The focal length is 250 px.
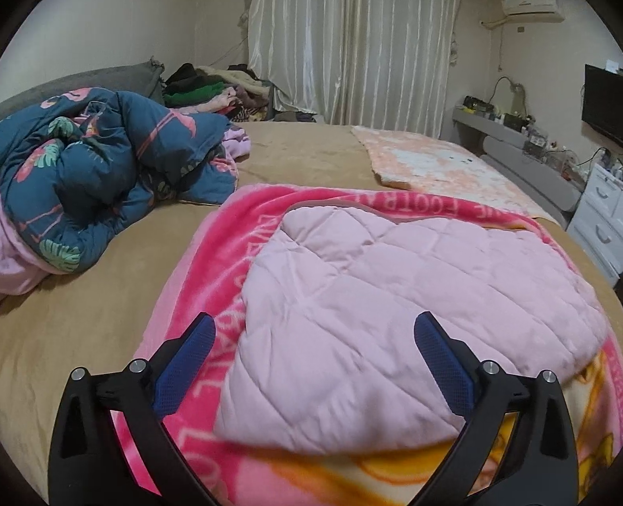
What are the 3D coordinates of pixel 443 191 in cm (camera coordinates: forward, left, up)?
(65.4, -40.3, 18.7)

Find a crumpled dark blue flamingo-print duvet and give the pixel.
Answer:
[87, 182]

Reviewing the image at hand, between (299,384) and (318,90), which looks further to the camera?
(318,90)

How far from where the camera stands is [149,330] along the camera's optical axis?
11.01 inches

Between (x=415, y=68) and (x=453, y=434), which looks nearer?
(x=453, y=434)

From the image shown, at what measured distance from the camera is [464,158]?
105.3 centimetres

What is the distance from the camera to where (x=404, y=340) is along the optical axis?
0.169 m

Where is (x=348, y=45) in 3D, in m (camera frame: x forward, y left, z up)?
(1.713, -0.354, 1.989)

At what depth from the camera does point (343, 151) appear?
0.913 meters

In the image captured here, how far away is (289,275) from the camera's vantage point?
240mm

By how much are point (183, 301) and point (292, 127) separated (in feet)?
3.969

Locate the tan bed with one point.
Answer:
(95, 313)

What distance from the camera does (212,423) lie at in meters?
0.190

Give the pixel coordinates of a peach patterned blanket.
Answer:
[441, 167]

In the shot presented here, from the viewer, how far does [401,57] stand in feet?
5.837

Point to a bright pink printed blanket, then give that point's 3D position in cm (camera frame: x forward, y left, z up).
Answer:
[218, 266], at (37.3, 14.8, -2.2)

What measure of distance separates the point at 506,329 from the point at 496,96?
3.033m

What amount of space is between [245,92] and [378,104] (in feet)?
4.454

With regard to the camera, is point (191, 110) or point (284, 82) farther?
point (284, 82)

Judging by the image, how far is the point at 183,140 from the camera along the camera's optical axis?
1.583 feet

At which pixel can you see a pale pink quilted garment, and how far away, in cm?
(393, 298), 20.9 cm

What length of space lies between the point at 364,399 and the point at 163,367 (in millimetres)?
129
